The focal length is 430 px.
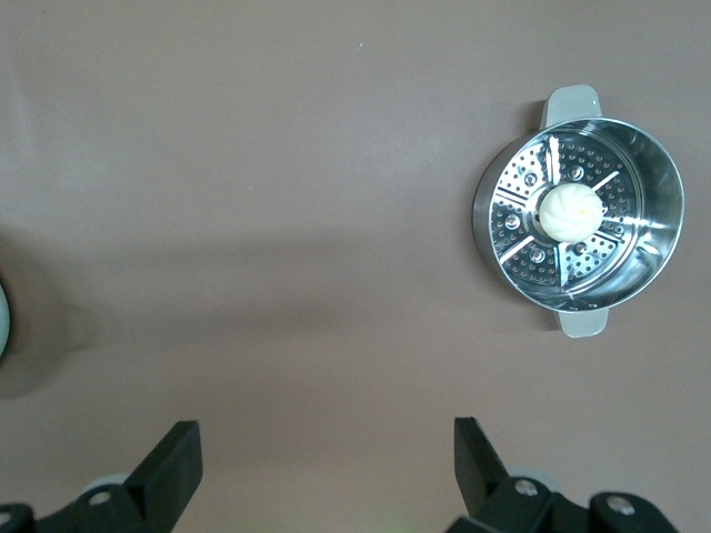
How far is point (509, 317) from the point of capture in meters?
0.62

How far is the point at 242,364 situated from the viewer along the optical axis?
2.075 feet

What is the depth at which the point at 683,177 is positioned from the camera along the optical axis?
579 millimetres

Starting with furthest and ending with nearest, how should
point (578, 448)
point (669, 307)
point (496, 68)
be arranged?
point (578, 448) → point (669, 307) → point (496, 68)

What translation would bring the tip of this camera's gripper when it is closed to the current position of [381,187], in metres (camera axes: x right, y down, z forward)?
(0.043, -0.170, 0.420)

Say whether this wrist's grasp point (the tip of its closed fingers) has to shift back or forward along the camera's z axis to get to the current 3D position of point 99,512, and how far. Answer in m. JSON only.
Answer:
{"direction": "back", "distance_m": 0.067}

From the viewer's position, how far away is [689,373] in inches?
24.95

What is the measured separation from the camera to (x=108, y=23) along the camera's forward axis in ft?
1.79

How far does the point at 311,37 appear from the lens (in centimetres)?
54.8

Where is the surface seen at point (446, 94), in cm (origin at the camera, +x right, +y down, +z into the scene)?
(11.5, -22.7, 56.1)

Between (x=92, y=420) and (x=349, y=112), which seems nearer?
(x=349, y=112)

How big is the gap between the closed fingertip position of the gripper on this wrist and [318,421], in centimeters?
51.8

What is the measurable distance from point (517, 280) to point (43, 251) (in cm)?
66.9

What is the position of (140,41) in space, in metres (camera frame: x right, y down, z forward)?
(-0.281, -0.293, 0.549)

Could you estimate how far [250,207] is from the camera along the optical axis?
1.933 feet

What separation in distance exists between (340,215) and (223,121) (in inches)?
7.81

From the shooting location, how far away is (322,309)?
2.022 ft

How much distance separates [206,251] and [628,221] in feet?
1.93

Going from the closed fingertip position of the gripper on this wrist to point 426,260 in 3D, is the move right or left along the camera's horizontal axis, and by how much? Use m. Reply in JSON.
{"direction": "right", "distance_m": 0.106}

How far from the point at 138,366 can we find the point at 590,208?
2.188 feet

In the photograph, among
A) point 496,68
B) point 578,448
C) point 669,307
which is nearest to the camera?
point 496,68

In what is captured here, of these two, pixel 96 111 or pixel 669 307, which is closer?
pixel 96 111

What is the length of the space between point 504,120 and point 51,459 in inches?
32.98

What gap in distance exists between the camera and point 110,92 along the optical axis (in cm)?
56.1

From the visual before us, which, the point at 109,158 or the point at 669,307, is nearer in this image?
the point at 109,158

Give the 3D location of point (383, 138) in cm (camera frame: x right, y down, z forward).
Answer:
(3.4, -17.3, 57.2)

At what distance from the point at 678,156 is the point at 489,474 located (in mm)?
642
